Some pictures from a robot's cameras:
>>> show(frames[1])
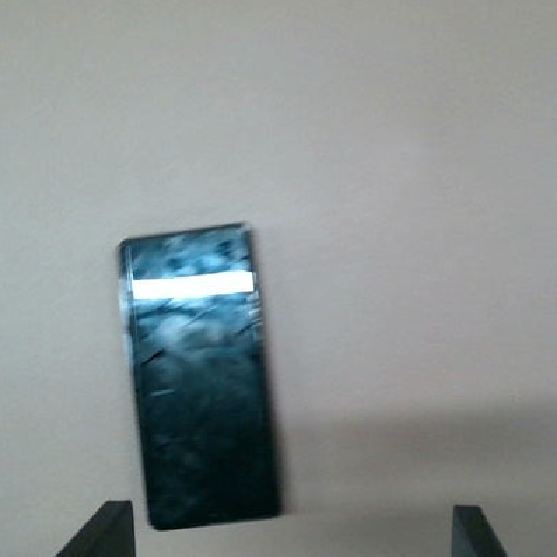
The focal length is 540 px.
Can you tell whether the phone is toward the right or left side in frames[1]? left
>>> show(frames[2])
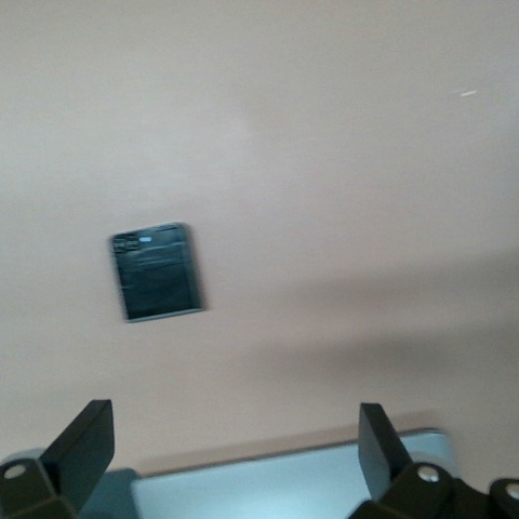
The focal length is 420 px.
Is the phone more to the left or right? left
